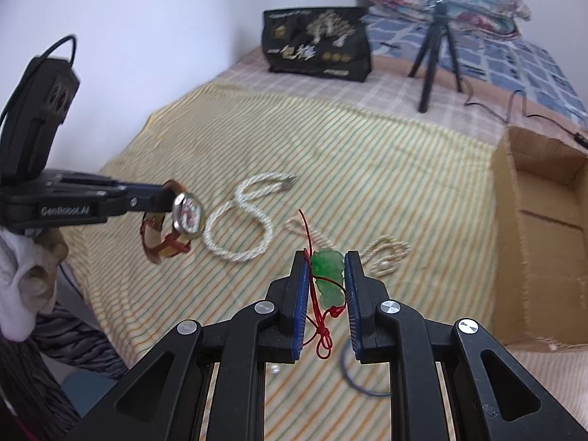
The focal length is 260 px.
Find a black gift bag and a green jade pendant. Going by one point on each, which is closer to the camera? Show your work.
Black gift bag: at (318, 43), depth: about 45.2 cm
Green jade pendant: at (329, 274), depth: about 11.9 cm
Depths: 11.9 < 45.2
Closer to the camera: green jade pendant
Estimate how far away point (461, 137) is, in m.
0.336
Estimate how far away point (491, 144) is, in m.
0.332
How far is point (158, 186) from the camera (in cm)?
16.5
